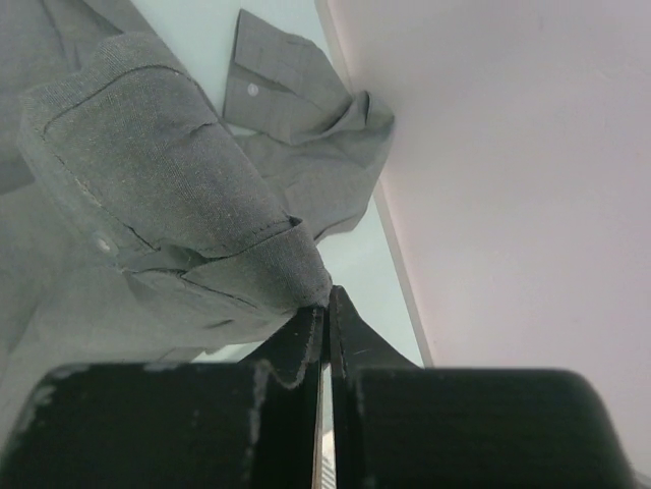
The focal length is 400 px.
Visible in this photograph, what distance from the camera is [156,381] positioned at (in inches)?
1.31

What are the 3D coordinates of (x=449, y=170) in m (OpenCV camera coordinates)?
(0.145, -0.080, 0.461)

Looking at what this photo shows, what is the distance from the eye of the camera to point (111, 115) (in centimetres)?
12.7

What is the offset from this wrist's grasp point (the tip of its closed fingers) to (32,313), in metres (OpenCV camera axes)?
(-0.228, 0.042, 0.159)

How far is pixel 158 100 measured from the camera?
129mm

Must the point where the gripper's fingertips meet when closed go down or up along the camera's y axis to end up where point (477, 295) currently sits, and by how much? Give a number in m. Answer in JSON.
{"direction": "down", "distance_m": 0.059}

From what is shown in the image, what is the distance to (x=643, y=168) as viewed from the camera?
1.032 feet

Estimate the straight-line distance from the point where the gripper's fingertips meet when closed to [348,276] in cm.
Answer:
40.0

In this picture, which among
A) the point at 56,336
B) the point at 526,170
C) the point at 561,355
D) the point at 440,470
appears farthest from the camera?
the point at 561,355

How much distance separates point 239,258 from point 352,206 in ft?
1.229

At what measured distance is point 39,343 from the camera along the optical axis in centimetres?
30.4

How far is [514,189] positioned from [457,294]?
0.194 m

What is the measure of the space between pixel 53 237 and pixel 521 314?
1.642ft

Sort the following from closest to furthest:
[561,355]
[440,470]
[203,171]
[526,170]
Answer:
[440,470]
[203,171]
[526,170]
[561,355]

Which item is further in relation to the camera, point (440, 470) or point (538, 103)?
point (538, 103)

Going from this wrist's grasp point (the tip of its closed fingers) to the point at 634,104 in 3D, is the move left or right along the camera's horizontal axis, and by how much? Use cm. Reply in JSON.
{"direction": "right", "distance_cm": 23.8}

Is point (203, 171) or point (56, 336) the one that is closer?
point (203, 171)

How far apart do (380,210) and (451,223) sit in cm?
10.9

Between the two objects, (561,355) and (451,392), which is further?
(561,355)

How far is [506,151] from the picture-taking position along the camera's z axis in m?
0.396

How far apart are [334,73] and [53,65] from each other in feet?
0.958

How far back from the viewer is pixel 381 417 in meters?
0.031

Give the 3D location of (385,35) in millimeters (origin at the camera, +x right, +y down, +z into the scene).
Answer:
(66, -223, 434)

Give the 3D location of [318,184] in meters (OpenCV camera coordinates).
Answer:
(-0.007, -0.064, 0.465)

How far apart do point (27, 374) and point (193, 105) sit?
0.960 ft

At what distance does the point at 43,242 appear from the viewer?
313 millimetres

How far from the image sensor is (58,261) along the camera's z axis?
31.8 centimetres
